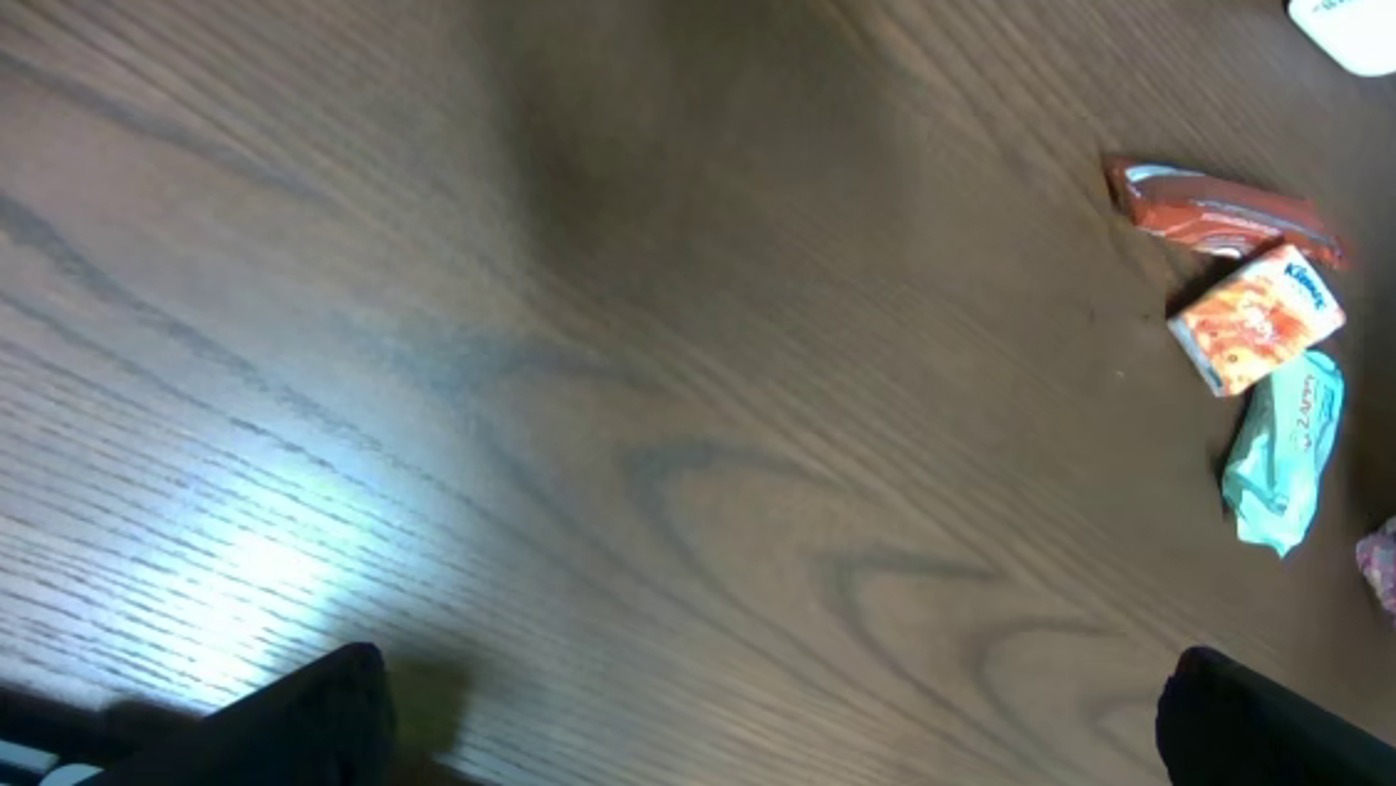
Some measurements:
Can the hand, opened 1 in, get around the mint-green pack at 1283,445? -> no
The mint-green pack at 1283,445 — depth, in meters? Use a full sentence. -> The camera is separated from the mint-green pack at 1283,445 by 0.44 m.
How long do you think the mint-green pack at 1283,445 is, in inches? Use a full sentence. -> Physically, the mint-green pack at 1283,445 is about 4 in in length.
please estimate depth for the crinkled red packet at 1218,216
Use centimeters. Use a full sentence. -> Measured from the camera, the crinkled red packet at 1218,216 is 42 cm away.
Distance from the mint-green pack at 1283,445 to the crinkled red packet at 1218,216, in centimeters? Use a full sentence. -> The vector from the crinkled red packet at 1218,216 to the mint-green pack at 1283,445 has a length of 13 cm.
